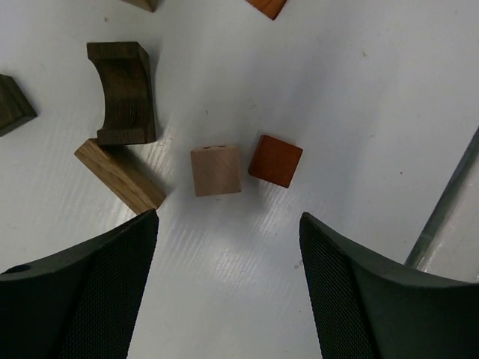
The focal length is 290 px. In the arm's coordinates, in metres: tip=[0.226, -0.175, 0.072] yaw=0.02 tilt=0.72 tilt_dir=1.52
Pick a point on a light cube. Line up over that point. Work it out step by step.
Light cube: at (215, 169)
Going straight down, the gripper lands at: (225, 198)
Offset right in the image ~ -0.007 m
Offset up in the image ~ 0.019 m
Image right, in the arm's axes = (cos(yaw), sin(yaw)) = (cos(0.02), sin(0.02)) = (1.000, 0.020)
Image up, in the arm's axes = (-sin(yaw), cos(yaw)) = (-0.020, 1.000)
Move = offset right * image right + offset up * image up = -0.007 * (1.000, 0.020) + 0.019 * (-0.020, 1.000) = (-0.007, 0.019) m
Goal = tip + move = (0.226, -0.175) + (-0.007, 0.019) = (0.219, -0.156) m
Length of the move = sqrt((-0.007)**2 + 0.019**2) = 0.02025 m
Lined up before the move (within 0.02 m)? 0.02025 >= 0.02, so no
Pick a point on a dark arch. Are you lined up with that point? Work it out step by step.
Dark arch: at (123, 93)
Going straight down, the gripper lands at: (225, 198)
Offset right in the image ~ -0.066 m
Offset up in the image ~ 0.066 m
Image right, in the arm's axes = (cos(yaw), sin(yaw)) = (cos(0.02), sin(0.02)) = (1.000, 0.020)
Image up, in the arm's axes = (-sin(yaw), cos(yaw)) = (-0.020, 1.000)
Move = offset right * image right + offset up * image up = -0.066 * (1.000, 0.020) + 0.066 * (-0.020, 1.000) = (-0.067, 0.065) m
Goal = tip + move = (0.226, -0.175) + (-0.067, 0.065) = (0.159, -0.110) m
Length of the move = sqrt((-0.067)**2 + 0.065**2) = 0.093 m
Lined up (within 0.02 m)? 0.093 >= 0.02, so no
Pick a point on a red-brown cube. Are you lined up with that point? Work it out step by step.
Red-brown cube: at (276, 160)
Going straight down, the gripper lands at: (225, 198)
Offset right in the image ~ 0.035 m
Offset up in the image ~ 0.023 m
Image right, in the arm's axes = (cos(yaw), sin(yaw)) = (cos(0.02), sin(0.02)) = (1.000, 0.020)
Image up, in the arm's axes = (-sin(yaw), cos(yaw)) = (-0.020, 1.000)
Move = offset right * image right + offset up * image up = 0.035 * (1.000, 0.020) + 0.023 * (-0.020, 1.000) = (0.035, 0.024) m
Goal = tip + move = (0.226, -0.175) + (0.035, 0.024) = (0.261, -0.151) m
Length of the move = sqrt(0.035**2 + 0.024**2) = 0.042 m
Lined up (within 0.02 m)? 0.042 >= 0.02, so no
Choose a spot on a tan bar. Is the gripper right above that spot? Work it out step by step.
Tan bar: at (120, 176)
Going straight down, the gripper lands at: (225, 198)
Offset right in the image ~ -0.065 m
Offset up in the image ~ 0.015 m
Image right, in the arm's axes = (cos(yaw), sin(yaw)) = (cos(0.02), sin(0.02)) = (1.000, 0.020)
Image up, in the arm's axes = (-sin(yaw), cos(yaw)) = (-0.020, 1.000)
Move = offset right * image right + offset up * image up = -0.065 * (1.000, 0.020) + 0.015 * (-0.020, 1.000) = (-0.065, 0.014) m
Goal = tip + move = (0.226, -0.175) + (-0.065, 0.014) = (0.161, -0.161) m
Length of the move = sqrt((-0.065)**2 + 0.014**2) = 0.066 m
Lined up (within 0.02 m)? 0.066 >= 0.02, so no
